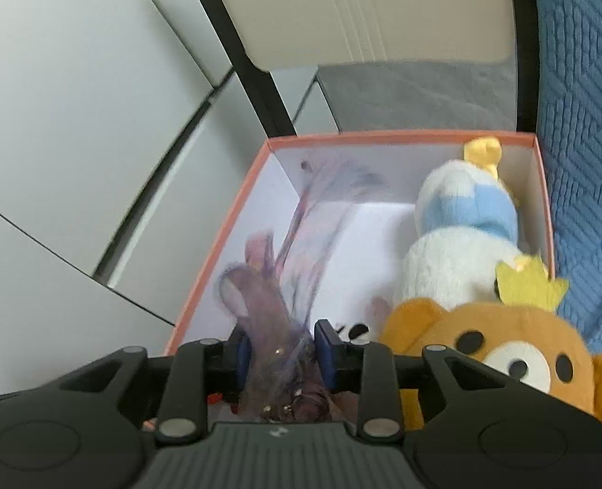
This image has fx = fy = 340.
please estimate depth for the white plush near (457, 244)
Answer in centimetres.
21.4 cm.
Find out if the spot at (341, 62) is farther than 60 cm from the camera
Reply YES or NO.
NO.
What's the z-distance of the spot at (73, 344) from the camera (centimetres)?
33.6 cm.
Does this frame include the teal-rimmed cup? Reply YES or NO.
NO.
